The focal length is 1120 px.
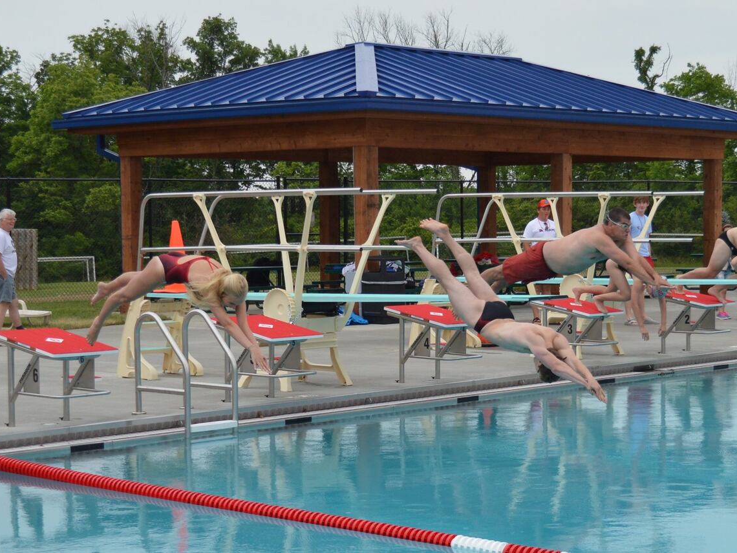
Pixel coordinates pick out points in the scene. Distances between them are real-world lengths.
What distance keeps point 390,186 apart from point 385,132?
47.7 ft

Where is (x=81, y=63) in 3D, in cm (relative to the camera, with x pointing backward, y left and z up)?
(-4141, 1066, 791)

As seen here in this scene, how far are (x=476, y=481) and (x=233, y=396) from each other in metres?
2.20

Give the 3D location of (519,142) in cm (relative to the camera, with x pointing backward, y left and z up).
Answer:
(-1747, -233, 207)

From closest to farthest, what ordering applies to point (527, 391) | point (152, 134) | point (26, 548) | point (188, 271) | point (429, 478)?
point (26, 548) → point (429, 478) → point (188, 271) → point (527, 391) → point (152, 134)

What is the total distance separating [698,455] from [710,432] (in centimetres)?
109

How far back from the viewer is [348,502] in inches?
271

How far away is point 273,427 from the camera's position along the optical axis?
9.29 m

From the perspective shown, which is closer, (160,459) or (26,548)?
(26,548)

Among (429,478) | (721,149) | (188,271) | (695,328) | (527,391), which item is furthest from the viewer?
(721,149)

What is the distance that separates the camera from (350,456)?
27.2 feet

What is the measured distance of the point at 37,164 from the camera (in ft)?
120

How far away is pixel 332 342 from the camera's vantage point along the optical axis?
35.4ft

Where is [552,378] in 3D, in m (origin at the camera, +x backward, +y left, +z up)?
(-8.18, -1.33, -0.73)

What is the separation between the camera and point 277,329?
32.2ft

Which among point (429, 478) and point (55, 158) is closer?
point (429, 478)

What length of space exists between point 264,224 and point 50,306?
30.0 ft

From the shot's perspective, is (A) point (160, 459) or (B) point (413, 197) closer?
(A) point (160, 459)

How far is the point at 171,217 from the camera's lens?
2820 cm

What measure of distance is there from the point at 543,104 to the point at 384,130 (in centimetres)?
294

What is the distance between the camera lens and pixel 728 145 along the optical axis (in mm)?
41445

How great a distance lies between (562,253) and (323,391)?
102 inches

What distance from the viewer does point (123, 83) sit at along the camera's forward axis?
143ft
